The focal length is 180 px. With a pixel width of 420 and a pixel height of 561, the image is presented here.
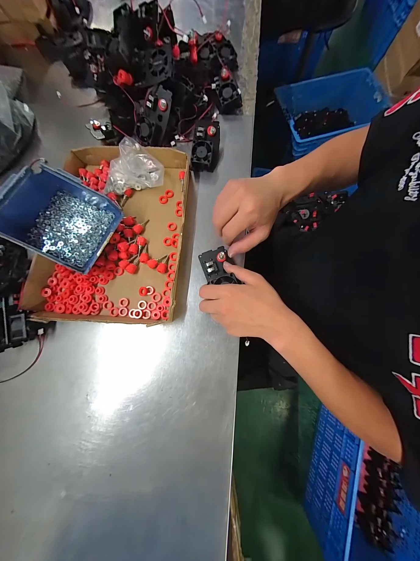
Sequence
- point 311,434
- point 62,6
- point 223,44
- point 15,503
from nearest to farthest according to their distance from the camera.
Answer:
point 15,503 < point 223,44 < point 62,6 < point 311,434

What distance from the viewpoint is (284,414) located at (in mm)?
972

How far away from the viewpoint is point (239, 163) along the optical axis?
0.381 meters

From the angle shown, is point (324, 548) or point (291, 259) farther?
point (324, 548)

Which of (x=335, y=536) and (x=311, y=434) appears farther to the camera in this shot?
(x=311, y=434)

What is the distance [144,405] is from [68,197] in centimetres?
37.2

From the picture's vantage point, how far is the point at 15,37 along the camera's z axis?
1.474ft

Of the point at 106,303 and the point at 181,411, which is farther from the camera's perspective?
the point at 106,303

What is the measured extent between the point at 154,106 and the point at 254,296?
1.307 feet

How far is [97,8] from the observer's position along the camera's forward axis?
0.543 meters

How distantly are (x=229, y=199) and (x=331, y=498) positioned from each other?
1.238m

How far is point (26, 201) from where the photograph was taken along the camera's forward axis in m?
0.296

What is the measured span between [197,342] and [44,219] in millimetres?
330

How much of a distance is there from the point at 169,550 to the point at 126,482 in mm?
104

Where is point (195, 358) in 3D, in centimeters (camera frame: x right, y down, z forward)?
(-2.4, 12.7, 29.8)

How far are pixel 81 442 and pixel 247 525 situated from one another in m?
1.265

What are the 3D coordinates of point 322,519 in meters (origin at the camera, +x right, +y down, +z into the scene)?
(0.471, 1.000, 0.768)

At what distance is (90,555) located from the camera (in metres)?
0.244

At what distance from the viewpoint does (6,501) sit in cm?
25.3

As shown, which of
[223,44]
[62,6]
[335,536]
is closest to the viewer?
[223,44]

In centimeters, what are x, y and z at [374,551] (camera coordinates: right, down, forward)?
(70.0, 115.3, 78.1)

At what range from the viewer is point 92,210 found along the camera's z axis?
12.85 inches

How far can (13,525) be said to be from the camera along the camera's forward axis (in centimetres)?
24.5
